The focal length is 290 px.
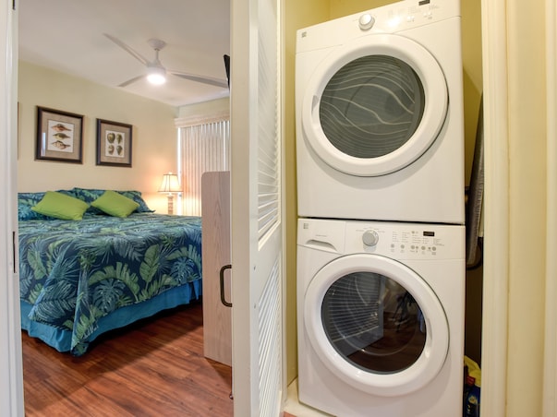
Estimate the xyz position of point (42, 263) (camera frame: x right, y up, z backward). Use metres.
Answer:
(-1.50, -0.35, -1.83)

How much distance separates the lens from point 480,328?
57.1 inches

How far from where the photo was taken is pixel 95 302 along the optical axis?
1.78 m

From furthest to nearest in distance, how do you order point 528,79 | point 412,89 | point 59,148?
point 59,148, point 412,89, point 528,79

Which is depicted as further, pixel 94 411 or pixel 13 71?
pixel 94 411

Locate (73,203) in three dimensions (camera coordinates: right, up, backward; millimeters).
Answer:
(-2261, 56, -3181)

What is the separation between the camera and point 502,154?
0.84 metres

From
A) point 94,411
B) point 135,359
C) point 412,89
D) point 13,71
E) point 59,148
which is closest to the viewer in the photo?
point 13,71

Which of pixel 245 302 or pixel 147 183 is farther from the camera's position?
pixel 147 183

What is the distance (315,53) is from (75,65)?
3.35 m

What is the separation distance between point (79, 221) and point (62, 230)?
0.76 m

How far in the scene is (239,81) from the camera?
0.65 metres

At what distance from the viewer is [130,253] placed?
2007mm

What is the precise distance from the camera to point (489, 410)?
893 millimetres

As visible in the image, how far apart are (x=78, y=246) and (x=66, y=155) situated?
243cm

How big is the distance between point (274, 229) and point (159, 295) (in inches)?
65.4

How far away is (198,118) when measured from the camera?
4.59 m

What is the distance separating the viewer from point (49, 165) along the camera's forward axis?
342 cm

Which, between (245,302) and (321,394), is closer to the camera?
(245,302)

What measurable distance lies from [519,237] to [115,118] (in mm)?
4550

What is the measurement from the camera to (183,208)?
4868 mm

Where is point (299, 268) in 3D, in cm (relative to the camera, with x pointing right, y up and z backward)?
(10, -27, -131)

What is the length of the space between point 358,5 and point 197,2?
4.12 feet
